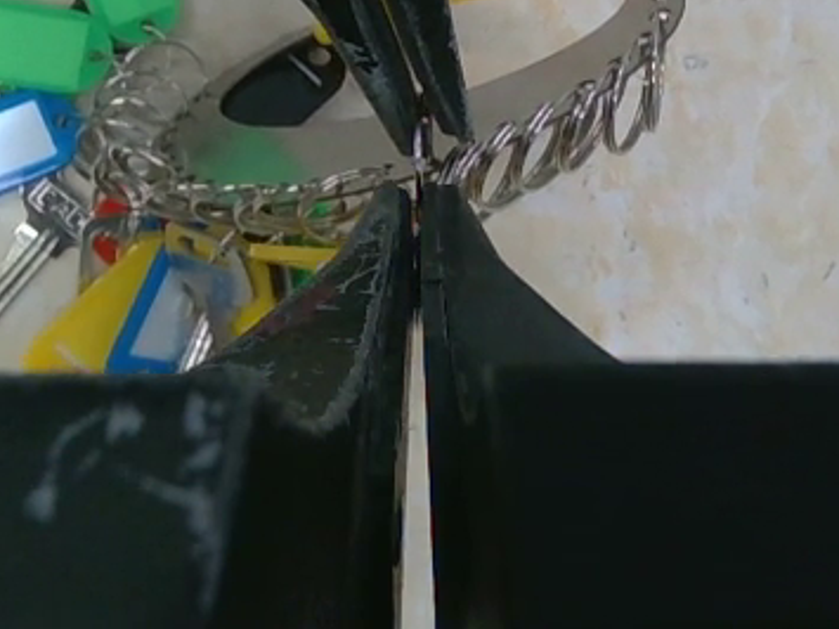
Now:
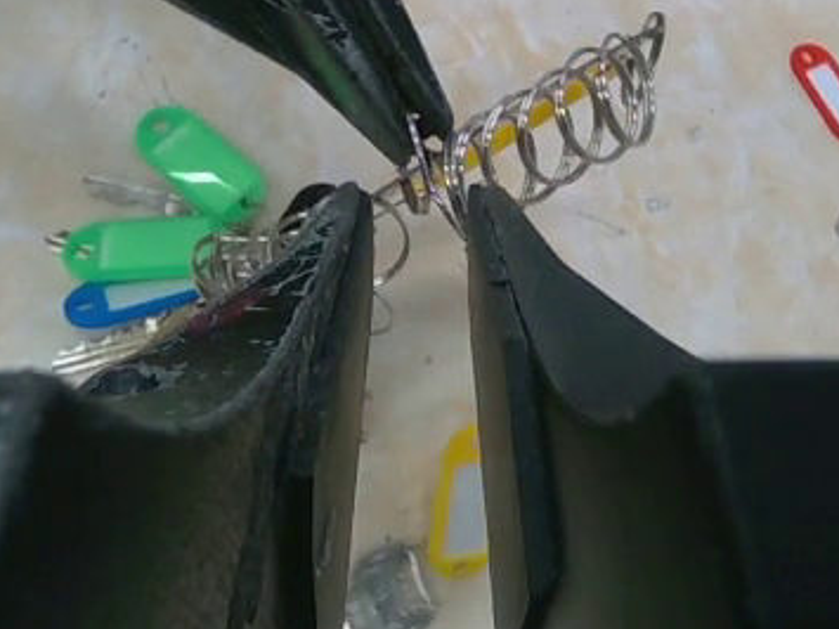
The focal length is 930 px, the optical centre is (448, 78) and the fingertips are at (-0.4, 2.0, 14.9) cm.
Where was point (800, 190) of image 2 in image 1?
[836, 65]
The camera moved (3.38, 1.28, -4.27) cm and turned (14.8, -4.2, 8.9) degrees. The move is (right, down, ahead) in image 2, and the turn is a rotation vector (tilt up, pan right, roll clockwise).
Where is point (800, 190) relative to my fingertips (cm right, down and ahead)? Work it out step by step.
Match in image 1: (836, 65)
Lens distortion: small
With the camera's turn undone = (836, 65) rotated by (-14.8, 4.2, -8.9) degrees = (941, 243)
Shift in x = 941 − 800 = 141 px
Pixels from centre = 941 − 448 = 493 px
Depth = (focal length × move right − pixels from centre × move ahead) ÷ shift = (930 × 3.38 − 493 × (-4.27)) ÷ 141 = (3143.4 − (-2105.11)) ÷ 141 = 5248.51 ÷ 141 = 37.2 cm
Right of the camera = (x − centre x) × depth ÷ focal length = (800 − 448) × 37.2 ÷ 930 = 14.1 cm
Down from the camera = (y − centre y) × depth ÷ focal length = (190 − 78) × 37.2 ÷ 930 = 4.5 cm
Offset = (right, down, depth) − fingertips = (14.1, 4.5, 37.2) − (-0.4, 2.0, 14.9) = (14.5, 2.5, 22.3) cm
Is that point where the fingertips would close? no
